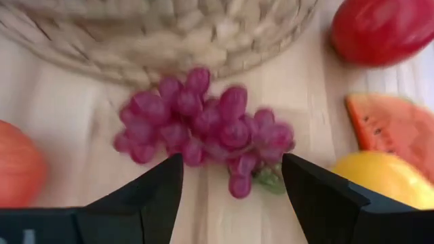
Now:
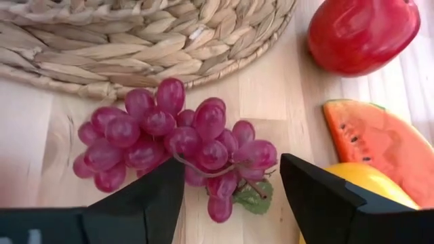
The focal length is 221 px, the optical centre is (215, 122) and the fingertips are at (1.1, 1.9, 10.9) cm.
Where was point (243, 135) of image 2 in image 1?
[263, 119]
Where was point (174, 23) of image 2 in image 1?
[203, 19]
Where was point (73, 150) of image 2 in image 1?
[113, 127]
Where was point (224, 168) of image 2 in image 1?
[244, 147]
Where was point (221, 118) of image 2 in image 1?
[242, 103]
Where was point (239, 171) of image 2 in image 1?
[258, 152]
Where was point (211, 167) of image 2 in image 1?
[232, 144]
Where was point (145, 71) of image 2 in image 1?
[177, 60]
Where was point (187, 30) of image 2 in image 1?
[214, 24]
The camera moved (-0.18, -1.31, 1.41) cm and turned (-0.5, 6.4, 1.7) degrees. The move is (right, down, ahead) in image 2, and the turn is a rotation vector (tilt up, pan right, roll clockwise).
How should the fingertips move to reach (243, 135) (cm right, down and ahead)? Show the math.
In image 1: (263, 119)
Lens distortion: small
With the camera's turn undone = (263, 119) rotated by (0.5, -6.4, -1.7) degrees = (238, 116)
Shift in y = 116 - 135 = -19 px
Pixels from centre = 116 - 122 = -6 px
Depth = (focal length * move down - pixels from centre * move ahead) / shift = (221 * (-1.31) - (-6) * 1.41) / (-19) = (-289.51 - (-8.46)) / (-19) = -281.05 / (-19) = 14.8 cm
Right of the camera = (x - centre x) * depth / focal length = (243 - 215) * 14.8 / 221 = 1.9 cm
Down from the camera = (y - centre y) * depth / focal length = (135 - 122) * 14.8 / 221 = 0.9 cm
Offset = (right, down, depth) - fingertips = (1.9, 0.9, 14.8) - (1.1, 1.9, 10.9) = (0.8, -1.0, 3.9) cm
Is that point where the fingertips would close? no
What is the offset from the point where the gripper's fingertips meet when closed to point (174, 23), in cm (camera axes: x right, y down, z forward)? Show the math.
In image 1: (203, 19)
Lens distortion: small
With the camera's turn undone = (203, 19) rotated by (0.5, -6.4, -1.7) degrees = (175, 16)
Shift in y = 16 - 23 = -7 px, too small to triangulate
Depth by eye: about 17.5 cm
Right of the camera = (x - centre x) * depth / focal length = (174 - 215) * 17.5 / 221 = -3.2 cm
Down from the camera = (y - centre y) * depth / focal length = (23 - 122) * 17.5 / 221 = -7.8 cm
Offset = (right, down, depth) - fingertips = (-3.2, -7.8, 17.5) - (1.1, 1.9, 10.9) = (-4.3, -9.7, 6.6) cm
Is that point where the fingertips would close? no
